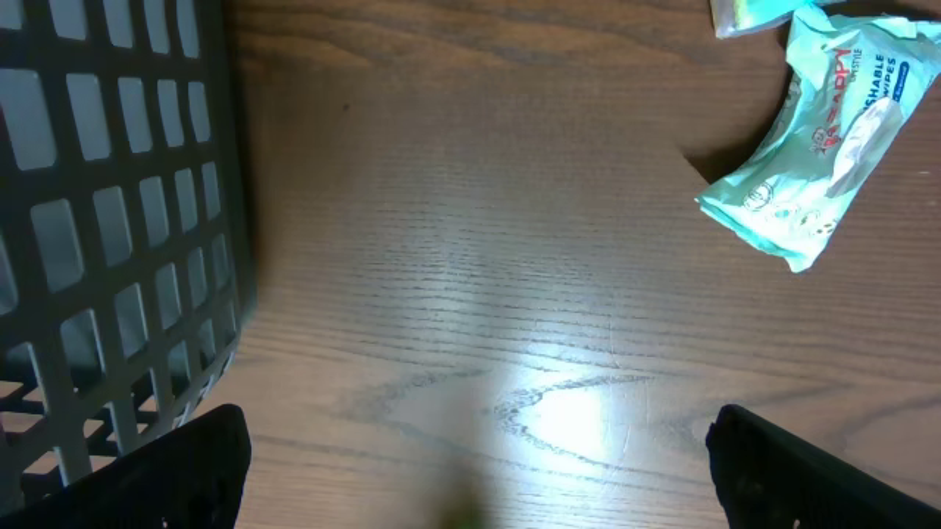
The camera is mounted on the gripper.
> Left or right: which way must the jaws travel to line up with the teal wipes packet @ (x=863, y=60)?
To reach the teal wipes packet @ (x=863, y=60), the hand has to go right.
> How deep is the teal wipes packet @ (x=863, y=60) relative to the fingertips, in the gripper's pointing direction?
The forward distance from the fingertips along the gripper's axis to the teal wipes packet @ (x=863, y=60) is 144 mm.
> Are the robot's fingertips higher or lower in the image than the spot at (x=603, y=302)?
The robot's fingertips are lower in the image.
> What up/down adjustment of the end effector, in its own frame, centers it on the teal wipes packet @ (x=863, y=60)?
In the gripper frame, the vertical correction needed to align with the teal wipes packet @ (x=863, y=60) is 62 mm up.
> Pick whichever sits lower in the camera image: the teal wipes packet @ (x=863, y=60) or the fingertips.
In the camera image, the fingertips appear lower than the teal wipes packet @ (x=863, y=60).
